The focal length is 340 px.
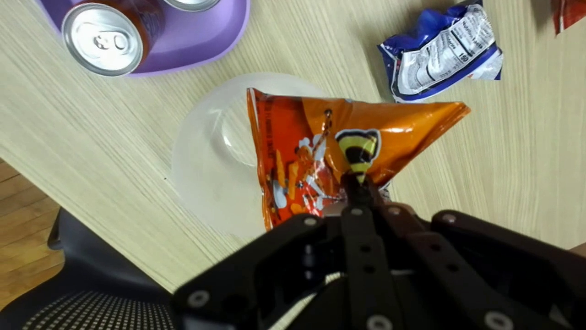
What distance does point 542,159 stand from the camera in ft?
1.76

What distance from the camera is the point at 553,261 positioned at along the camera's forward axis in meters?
0.10

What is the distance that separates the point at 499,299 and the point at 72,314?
2.459ft

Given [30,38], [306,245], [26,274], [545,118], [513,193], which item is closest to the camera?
[306,245]

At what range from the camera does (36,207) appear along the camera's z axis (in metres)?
1.28

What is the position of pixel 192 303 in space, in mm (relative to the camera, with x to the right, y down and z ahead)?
(-26, 35, 84)

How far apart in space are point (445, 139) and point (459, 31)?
6.74 inches

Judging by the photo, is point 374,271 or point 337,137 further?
point 337,137

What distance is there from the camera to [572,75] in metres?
0.46

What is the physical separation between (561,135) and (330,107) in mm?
520

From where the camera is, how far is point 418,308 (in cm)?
8.4

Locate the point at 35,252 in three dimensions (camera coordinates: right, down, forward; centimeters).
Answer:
(-107.9, 36.3, 139.9)

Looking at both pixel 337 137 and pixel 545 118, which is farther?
pixel 545 118

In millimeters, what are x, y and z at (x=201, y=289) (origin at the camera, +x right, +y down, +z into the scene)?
(-25, 33, 89)

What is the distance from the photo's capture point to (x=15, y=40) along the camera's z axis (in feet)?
1.09

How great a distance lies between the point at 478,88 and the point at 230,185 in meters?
0.35

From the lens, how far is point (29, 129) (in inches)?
14.86

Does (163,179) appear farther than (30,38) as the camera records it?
Yes

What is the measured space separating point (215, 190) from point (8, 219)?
134.6 cm

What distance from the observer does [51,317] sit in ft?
1.99

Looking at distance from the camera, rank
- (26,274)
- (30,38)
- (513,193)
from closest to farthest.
1. (30,38)
2. (513,193)
3. (26,274)

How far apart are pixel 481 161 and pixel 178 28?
0.46 m

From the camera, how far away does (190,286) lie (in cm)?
9.1
